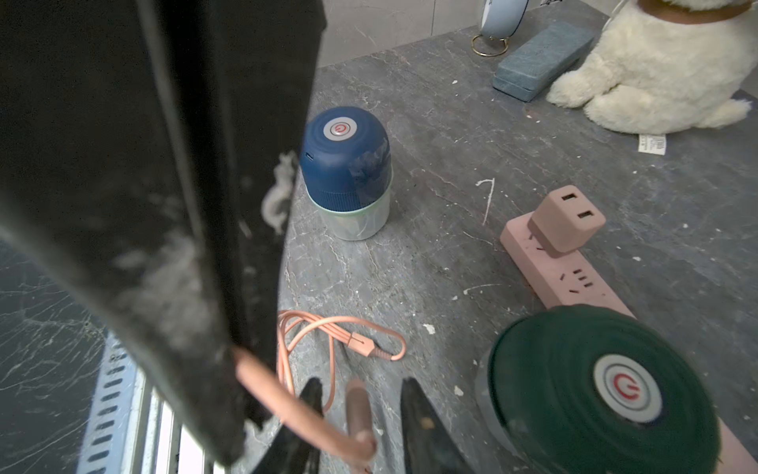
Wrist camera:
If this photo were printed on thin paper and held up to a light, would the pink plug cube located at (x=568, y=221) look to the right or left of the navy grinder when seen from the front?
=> Right.
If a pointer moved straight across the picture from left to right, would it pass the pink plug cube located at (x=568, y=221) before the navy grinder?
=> No.
